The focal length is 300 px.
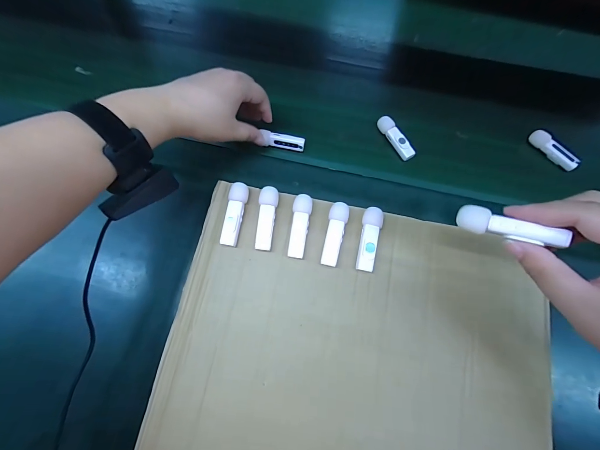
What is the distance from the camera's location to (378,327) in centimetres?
27.9

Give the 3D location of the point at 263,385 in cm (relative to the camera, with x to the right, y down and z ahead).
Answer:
(-3.3, 14.5, 26.7)

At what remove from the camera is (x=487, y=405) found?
0.853 ft

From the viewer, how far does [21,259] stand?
0.697 feet

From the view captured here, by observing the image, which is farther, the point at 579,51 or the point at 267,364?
the point at 579,51

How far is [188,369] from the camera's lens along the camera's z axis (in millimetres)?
270

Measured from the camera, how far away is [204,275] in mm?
295

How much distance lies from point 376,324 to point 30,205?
28.1 cm

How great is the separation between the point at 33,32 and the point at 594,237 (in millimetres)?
1039

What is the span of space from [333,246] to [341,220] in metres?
0.027

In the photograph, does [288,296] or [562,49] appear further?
[562,49]

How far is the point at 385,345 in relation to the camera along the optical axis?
274 mm

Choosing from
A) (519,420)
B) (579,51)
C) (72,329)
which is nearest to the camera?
(519,420)

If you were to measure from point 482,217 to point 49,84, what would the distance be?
2.526 feet

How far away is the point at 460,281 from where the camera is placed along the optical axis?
29.2cm

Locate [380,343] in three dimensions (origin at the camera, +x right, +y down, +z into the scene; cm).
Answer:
(7.5, 11.0, 27.5)

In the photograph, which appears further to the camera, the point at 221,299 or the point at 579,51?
the point at 579,51

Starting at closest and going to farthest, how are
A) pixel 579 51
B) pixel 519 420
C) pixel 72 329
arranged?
1. pixel 519 420
2. pixel 72 329
3. pixel 579 51

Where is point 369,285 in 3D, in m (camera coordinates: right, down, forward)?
(0.069, 0.059, 0.290)

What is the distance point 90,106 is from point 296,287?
0.229m

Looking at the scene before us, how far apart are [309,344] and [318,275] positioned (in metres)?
0.064

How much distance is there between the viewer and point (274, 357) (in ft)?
0.900

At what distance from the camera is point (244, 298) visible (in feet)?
0.962
